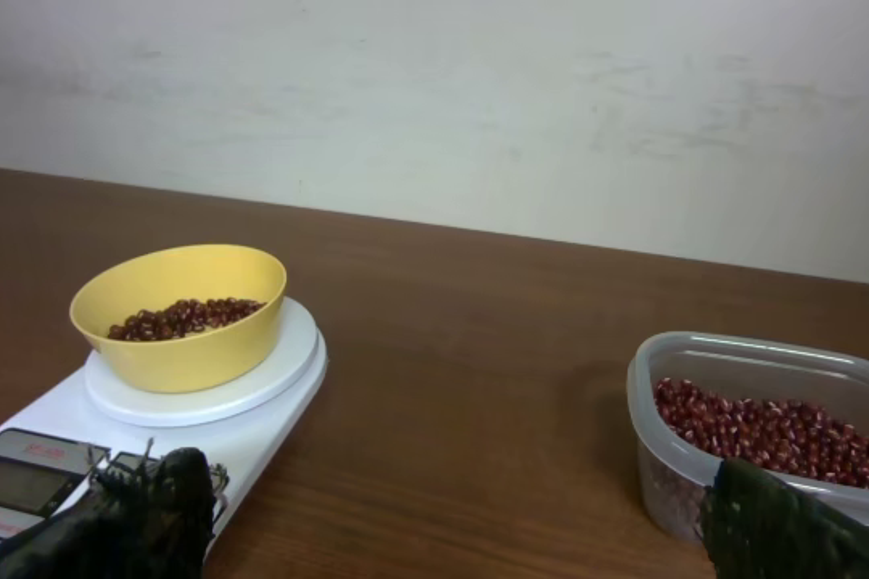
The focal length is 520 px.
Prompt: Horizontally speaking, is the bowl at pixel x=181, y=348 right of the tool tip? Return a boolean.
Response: False

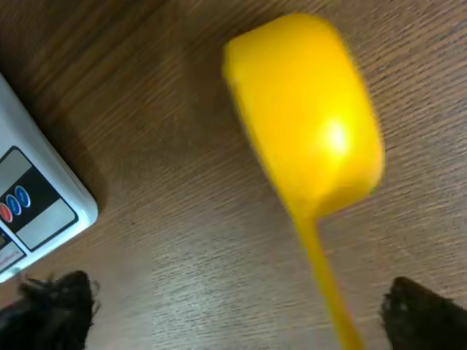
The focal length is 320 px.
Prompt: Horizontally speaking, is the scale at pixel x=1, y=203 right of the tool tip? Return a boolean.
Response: False

